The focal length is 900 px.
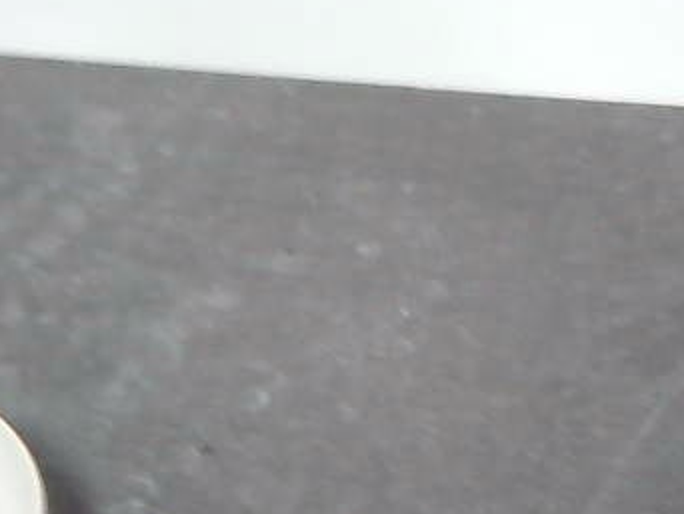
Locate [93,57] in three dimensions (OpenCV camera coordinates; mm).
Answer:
(-194, -155, 736)

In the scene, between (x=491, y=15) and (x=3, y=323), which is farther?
(x=491, y=15)

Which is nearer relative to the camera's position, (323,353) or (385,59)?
(323,353)

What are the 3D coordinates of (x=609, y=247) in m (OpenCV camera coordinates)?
(0.144, -0.005, 0.484)

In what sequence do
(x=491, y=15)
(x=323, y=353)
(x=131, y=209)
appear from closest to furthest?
1. (x=323, y=353)
2. (x=131, y=209)
3. (x=491, y=15)

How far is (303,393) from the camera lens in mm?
360

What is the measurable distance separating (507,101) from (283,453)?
0.441m

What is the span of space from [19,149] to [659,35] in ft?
1.465

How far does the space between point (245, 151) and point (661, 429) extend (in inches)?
13.14

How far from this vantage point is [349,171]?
566 mm

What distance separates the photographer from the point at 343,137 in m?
0.615

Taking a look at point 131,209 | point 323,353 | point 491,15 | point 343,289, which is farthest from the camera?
point 491,15

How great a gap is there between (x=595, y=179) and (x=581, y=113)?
12.4 centimetres

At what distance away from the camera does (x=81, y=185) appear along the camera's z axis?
53.0cm

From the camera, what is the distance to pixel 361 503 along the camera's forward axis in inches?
12.01

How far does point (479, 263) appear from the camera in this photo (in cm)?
46.3

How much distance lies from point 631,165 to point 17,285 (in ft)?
1.253

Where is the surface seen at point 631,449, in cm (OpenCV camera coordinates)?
(11.0, 7.3, 33.4)

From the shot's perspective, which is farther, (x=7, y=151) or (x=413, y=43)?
(x=413, y=43)

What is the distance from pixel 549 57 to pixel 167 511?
497 mm

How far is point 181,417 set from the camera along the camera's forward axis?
345mm

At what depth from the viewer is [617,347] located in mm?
396

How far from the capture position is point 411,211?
1.699 feet
